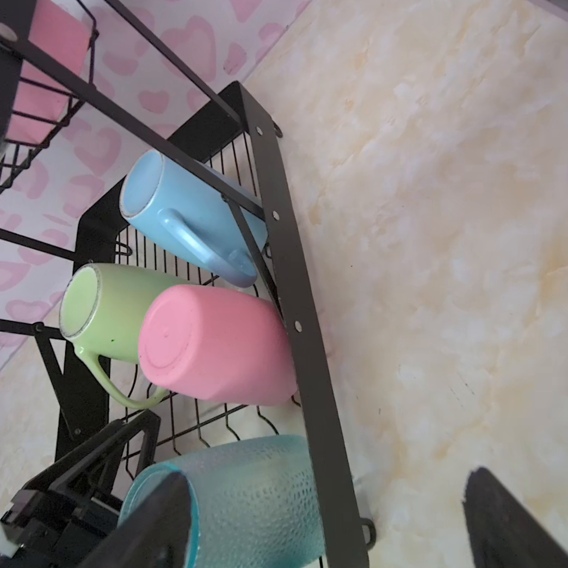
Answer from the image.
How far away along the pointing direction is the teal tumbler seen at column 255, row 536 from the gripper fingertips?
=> Roughly 0.050 meters ahead of the tips.
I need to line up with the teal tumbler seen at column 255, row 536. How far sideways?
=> My estimate is 0.035 meters to the left.
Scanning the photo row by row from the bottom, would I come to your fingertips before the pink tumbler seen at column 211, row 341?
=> Yes.
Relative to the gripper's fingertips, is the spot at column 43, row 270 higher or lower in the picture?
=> In the picture, the spot at column 43, row 270 appears higher than the gripper's fingertips.
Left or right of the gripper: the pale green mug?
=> Left, I think.
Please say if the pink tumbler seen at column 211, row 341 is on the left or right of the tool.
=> That's left.
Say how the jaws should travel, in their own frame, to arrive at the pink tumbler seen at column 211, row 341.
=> It's 0.066 meters to the left, 0.037 meters down and 0.115 meters forward.
